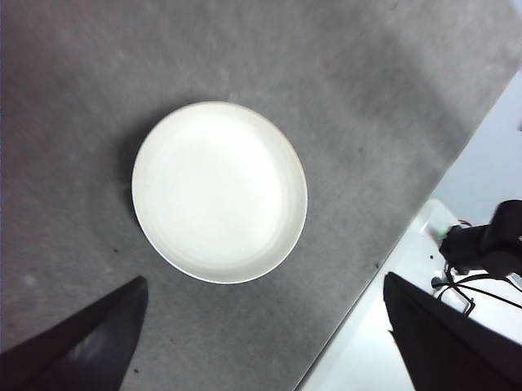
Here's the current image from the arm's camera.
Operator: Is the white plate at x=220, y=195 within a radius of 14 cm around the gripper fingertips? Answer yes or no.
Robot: No
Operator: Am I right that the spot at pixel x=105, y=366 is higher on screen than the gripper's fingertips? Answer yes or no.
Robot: No
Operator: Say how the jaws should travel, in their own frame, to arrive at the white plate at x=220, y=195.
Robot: Left 5.5 cm / down 7.9 cm / forward 29.7 cm
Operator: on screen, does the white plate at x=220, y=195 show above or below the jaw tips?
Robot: Above
